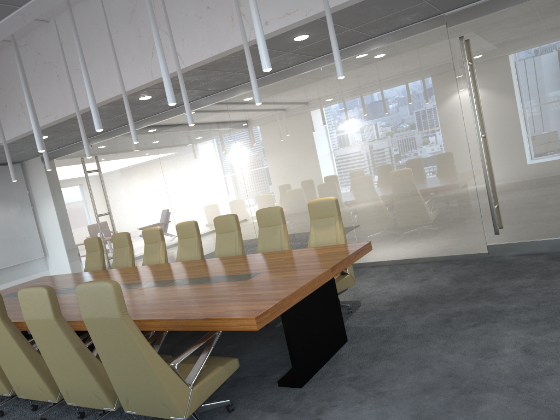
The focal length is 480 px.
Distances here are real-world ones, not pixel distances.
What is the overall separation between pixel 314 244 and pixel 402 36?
3315mm

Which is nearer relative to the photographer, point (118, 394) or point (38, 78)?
point (118, 394)

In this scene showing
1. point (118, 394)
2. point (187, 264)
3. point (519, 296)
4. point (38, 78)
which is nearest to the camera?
point (118, 394)

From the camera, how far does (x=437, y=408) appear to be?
11.3ft

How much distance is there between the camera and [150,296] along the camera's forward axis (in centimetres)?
504

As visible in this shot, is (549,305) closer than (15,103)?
Yes

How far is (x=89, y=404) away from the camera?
4072mm

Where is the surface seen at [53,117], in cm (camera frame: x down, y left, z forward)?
(-156, 382, 817)

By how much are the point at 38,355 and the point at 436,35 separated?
247 inches

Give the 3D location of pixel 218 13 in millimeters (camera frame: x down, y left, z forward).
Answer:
(-2456, 771, 6075)

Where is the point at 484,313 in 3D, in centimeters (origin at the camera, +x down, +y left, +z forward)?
(106, -210, 498)

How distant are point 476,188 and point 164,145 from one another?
6.06 meters

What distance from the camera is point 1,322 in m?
4.18

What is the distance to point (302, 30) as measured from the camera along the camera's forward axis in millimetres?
6011

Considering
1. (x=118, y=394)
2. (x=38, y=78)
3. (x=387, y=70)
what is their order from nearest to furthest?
(x=118, y=394), (x=387, y=70), (x=38, y=78)

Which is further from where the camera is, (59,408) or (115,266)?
(115,266)

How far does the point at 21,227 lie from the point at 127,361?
10.4 metres

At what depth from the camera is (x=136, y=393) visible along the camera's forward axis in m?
3.64

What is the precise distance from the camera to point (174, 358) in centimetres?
433

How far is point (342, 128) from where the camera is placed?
782 cm

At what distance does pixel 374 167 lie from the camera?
7659 millimetres

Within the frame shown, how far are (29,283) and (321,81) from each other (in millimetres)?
6042

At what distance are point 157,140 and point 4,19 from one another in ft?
20.4
